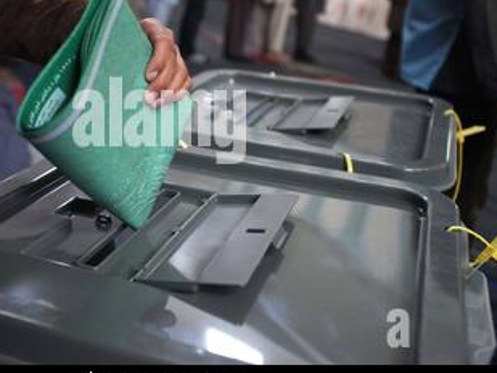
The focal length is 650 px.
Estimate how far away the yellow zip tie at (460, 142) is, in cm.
115.9
